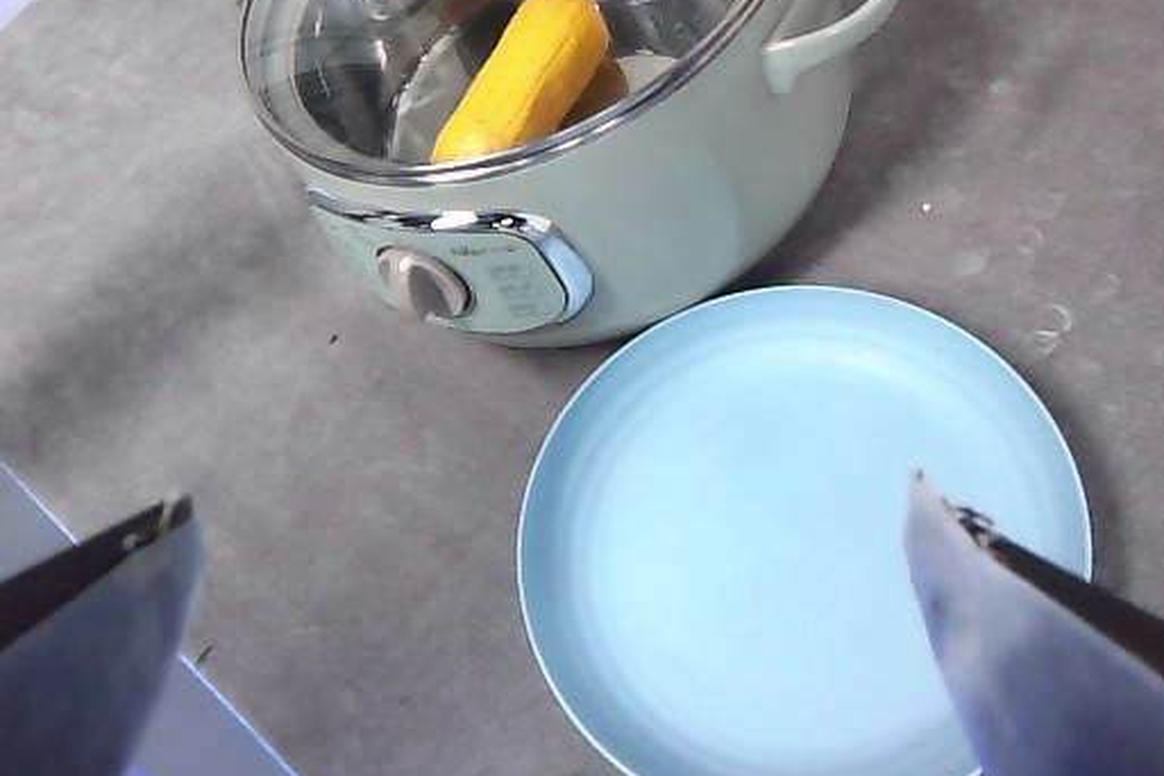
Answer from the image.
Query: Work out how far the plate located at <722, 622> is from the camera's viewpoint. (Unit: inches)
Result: Somewhere near 14.6 inches.
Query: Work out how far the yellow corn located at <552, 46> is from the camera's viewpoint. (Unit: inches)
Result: Somewhere near 17.6 inches.
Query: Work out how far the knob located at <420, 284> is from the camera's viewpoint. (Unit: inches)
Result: Somewhere near 15.5 inches.
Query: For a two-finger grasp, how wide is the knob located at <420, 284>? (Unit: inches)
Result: My estimate is 1.5 inches.
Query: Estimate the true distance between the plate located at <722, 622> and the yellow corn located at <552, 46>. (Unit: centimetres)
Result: Just about 25.0 centimetres.
